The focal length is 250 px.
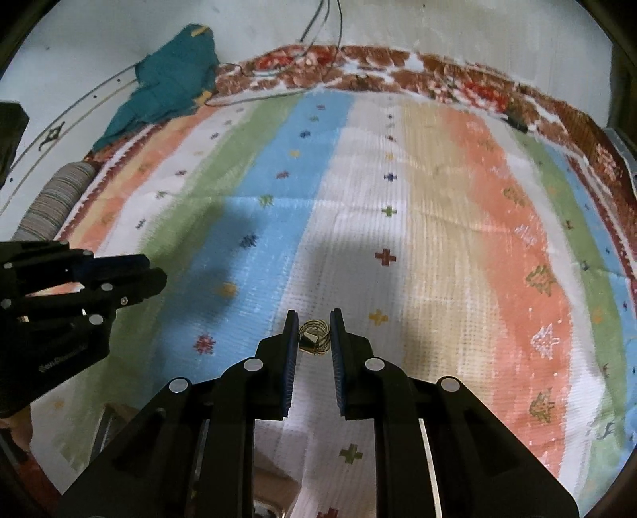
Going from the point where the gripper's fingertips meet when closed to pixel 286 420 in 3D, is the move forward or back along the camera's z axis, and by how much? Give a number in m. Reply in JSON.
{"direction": "forward", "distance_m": 0.027}

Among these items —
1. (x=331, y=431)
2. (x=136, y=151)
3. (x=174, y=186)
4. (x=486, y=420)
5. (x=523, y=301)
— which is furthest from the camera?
(x=136, y=151)

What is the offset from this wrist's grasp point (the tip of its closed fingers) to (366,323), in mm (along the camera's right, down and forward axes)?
(38, 15, 64)

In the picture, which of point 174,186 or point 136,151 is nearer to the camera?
point 174,186

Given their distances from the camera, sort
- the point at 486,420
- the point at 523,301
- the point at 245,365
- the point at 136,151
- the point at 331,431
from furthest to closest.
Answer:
the point at 136,151, the point at 523,301, the point at 331,431, the point at 245,365, the point at 486,420

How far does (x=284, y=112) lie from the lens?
0.436 m

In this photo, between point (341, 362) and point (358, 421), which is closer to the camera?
point (341, 362)

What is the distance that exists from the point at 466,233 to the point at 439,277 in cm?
7.0

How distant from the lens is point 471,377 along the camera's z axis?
15.6 centimetres

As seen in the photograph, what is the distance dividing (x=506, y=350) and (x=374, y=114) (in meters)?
0.439

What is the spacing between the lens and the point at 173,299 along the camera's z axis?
0.723 feet

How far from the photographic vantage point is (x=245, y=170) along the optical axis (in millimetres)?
331

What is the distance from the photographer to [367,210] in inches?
10.21

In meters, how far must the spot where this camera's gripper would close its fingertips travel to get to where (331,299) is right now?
0.080

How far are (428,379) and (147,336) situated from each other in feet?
0.856

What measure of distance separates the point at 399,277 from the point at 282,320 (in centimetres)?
11.1

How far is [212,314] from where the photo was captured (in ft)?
0.691

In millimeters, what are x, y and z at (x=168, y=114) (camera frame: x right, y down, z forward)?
(-460, -449, 551)

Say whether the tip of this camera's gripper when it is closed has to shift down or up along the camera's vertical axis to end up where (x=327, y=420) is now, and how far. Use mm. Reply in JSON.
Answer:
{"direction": "down", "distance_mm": 82}

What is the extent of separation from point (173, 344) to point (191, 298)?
0.051 metres

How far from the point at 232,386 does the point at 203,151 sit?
436 millimetres

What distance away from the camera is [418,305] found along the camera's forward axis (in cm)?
19.6

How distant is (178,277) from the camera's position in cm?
23.5

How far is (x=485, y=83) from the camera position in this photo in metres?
0.465

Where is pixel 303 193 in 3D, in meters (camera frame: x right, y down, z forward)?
(-0.018, -0.080, 0.286)

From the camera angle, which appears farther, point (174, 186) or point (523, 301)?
point (174, 186)

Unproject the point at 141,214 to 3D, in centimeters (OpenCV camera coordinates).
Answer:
(-27.0, -7.0, 30.1)
